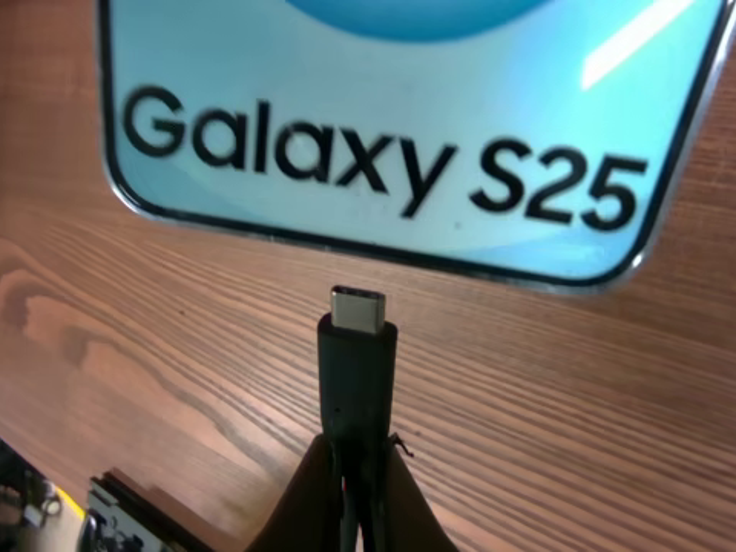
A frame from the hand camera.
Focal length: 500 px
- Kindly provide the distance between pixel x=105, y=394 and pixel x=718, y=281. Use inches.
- 19.8 in
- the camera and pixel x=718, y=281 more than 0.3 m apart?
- no
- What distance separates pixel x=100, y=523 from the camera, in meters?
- 0.439 m
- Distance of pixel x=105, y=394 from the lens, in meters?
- 0.480 m
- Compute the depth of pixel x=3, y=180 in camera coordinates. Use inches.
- 22.8 in
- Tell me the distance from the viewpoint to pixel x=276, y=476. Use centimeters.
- 37.3 cm
